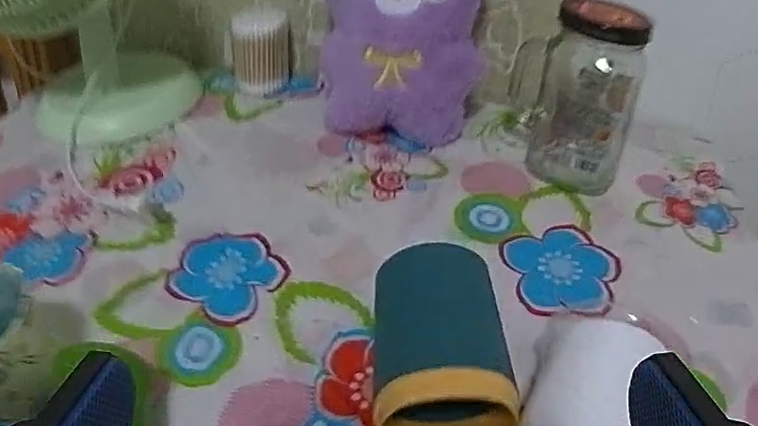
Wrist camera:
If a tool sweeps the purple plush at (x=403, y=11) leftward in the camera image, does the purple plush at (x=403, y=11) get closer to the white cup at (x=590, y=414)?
No.
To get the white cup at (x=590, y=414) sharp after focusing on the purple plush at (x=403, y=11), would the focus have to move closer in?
Yes.
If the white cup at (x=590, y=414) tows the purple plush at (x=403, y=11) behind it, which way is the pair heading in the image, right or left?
Right.
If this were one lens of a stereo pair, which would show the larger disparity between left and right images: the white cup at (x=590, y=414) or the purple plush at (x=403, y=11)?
The white cup.
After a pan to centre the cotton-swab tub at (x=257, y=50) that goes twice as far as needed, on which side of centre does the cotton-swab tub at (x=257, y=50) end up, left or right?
Right.
